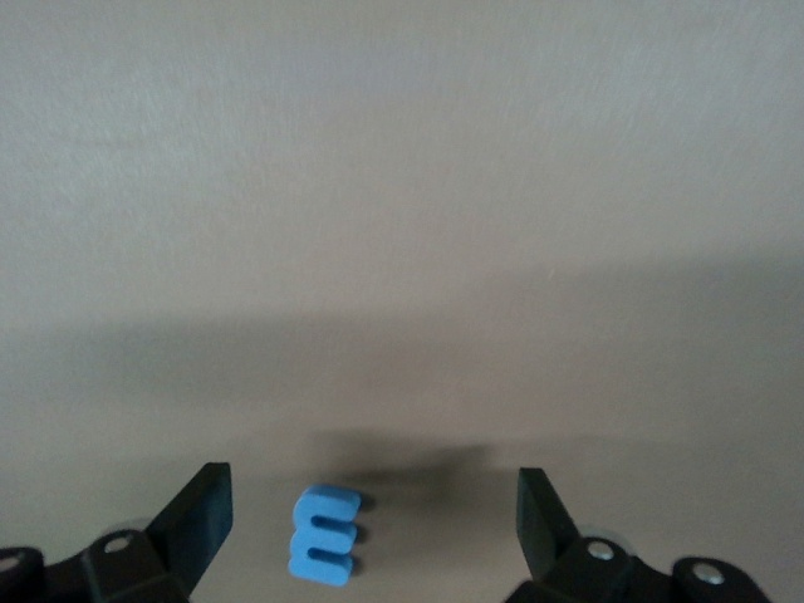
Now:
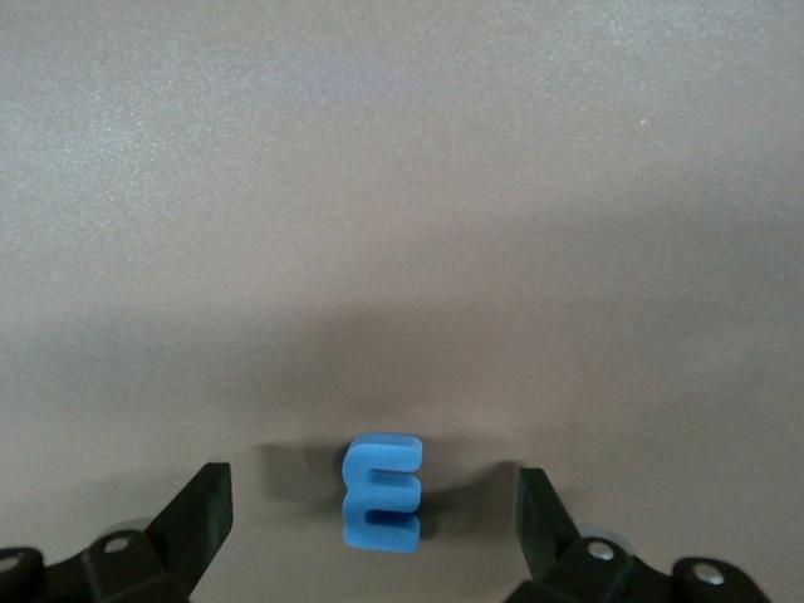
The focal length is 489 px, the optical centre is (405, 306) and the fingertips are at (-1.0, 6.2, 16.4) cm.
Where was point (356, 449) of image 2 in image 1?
[306, 497]
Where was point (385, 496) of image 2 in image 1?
[324, 538]
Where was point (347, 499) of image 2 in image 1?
[294, 536]
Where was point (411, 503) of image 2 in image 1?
[346, 546]
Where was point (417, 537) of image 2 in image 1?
[348, 574]
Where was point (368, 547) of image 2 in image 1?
[308, 577]
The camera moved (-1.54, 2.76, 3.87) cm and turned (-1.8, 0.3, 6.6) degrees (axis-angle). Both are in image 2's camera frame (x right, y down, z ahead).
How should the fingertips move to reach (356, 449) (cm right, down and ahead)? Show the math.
Same point in image 1: (306, 497)
Lens distortion: small
With the camera's turn undone = (306, 497) rotated by (1.8, -0.3, -6.6) degrees = (326, 490)
Parallax in y = 490 - 449 = 41 px
Pixels from centre = 490 - 306 = 184 px
Depth = (focal length · move down - pixels from centre · move ahead) / parallax = (489 · 2.76 - 184 · 3.87) / 41 = (1349.64 - 712.08) / 41 = 637.56 / 41 = 15.6 cm
Right of the camera = (x - centre x) · depth / focal length = (356 - 405) · 15.6 / 489 = -1.6 cm
Down from the camera = (y - centre y) · depth / focal length = (449 - 306) · 15.6 / 489 = 4.6 cm
Offset = (right, down, depth) - fingertips = (-1.6, 4.6, 15.6) - (-1.0, 6.2, 16.4) = (-0.6, -1.6, -0.8) cm
Between the fingers? maybe
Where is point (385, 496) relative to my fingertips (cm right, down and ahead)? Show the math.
Same point in image 1: (324, 538)
Lens distortion: small
With the camera's turn undone = (324, 538) rotated by (1.8, -0.3, -6.6) degrees = (349, 527)
Parallax in x = 349 - 385 = -36 px
Pixels from centre = 349 - 405 = -56 px
Depth = (focal length · move right - pixels from centre · move ahead) / parallax = (489 · (-1.54) - (-56) · 3.87) / (-36) = (-753.06 - (-216.72)) / (-36) = -536.34 / (-36) = 14.9 cm
Right of the camera = (x - centre x) · depth / focal length = (385 - 405) · 14.9 / 489 = -0.6 cm
Down from the camera = (y - centre y) · depth / focal length = (496 - 306) · 14.9 / 489 = 5.8 cm
Offset = (right, down, depth) - fingertips = (-0.6, 5.8, 14.9) - (-1.0, 6.2, 16.4) = (0.4, -0.4, -1.5) cm
Between the fingers? yes
